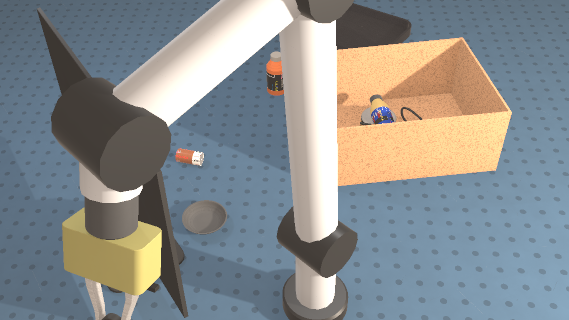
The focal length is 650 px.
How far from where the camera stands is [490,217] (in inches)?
56.63

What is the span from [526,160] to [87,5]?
145.8 cm

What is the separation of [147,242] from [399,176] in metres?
0.872

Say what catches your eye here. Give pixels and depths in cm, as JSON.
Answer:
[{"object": "bottle", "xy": [275, 75], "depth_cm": 171.9}, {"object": "bowl", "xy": [204, 217], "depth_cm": 143.5}, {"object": "battery", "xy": [189, 157], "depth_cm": 154.5}]

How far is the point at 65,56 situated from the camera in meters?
1.181

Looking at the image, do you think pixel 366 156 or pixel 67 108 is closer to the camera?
pixel 67 108

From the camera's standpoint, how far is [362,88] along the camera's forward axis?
1.704 meters

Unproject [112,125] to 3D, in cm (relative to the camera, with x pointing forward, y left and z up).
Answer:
(66.4, 17.9, 3.6)

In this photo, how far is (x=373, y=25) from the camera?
2.012 metres

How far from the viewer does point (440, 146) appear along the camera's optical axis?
4.819ft

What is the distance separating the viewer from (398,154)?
146.8 centimetres

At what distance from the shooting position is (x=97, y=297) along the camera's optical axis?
2.708 feet

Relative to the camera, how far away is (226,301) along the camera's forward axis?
4.195ft

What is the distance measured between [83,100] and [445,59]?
1.181 metres

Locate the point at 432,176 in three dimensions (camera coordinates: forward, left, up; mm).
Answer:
(1530, -337, -37)

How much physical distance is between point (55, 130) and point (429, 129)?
2.994 feet
